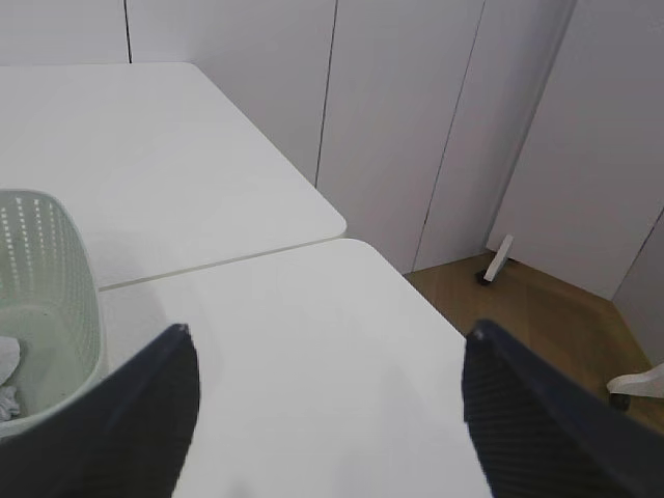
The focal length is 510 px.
<question>the depth at the spot at x=488, y=356?</question>
<answer>4.1 inches</answer>
<question>the depth at the spot at x=269, y=417?</question>
<answer>13.2 inches</answer>
<question>the depth at the spot at x=478, y=231?</question>
<answer>67.8 inches</answer>
<question>the depth at the spot at x=187, y=395?</question>
<answer>4.3 inches</answer>
<question>the depth at the spot at x=253, y=264?</question>
<answer>18.5 inches</answer>
